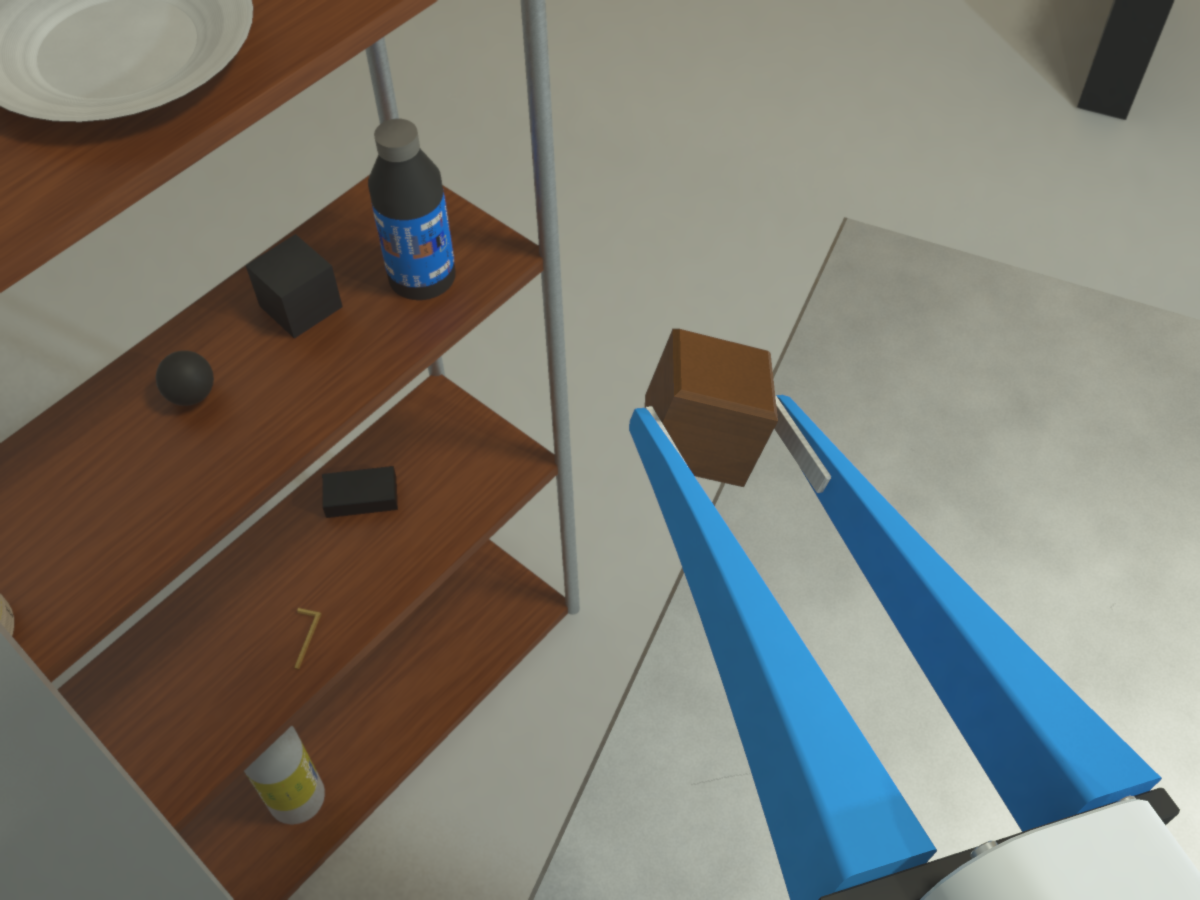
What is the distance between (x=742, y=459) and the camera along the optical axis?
304mm

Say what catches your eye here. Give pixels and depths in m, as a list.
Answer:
- block (715, 403): 0.293 m

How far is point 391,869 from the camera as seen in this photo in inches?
52.34

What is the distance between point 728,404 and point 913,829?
0.348 feet

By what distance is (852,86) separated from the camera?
2031mm

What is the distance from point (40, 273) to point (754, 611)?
1.792 metres

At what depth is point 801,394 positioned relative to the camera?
0.524m

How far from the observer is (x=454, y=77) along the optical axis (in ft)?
6.749

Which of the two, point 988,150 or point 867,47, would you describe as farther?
point 867,47

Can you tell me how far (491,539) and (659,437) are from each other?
128.0 centimetres

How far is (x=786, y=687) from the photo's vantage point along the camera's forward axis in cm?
24.3

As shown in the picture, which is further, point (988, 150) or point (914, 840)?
point (988, 150)

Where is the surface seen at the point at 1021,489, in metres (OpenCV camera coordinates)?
(0.162, 0.015, 0.496)

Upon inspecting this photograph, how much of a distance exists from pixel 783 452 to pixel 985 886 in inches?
12.01

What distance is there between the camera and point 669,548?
5.075 ft

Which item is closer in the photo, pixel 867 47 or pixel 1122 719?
pixel 1122 719

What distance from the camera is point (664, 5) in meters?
2.157

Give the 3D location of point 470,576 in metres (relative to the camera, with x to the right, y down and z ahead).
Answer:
(-0.152, 0.149, 1.512)
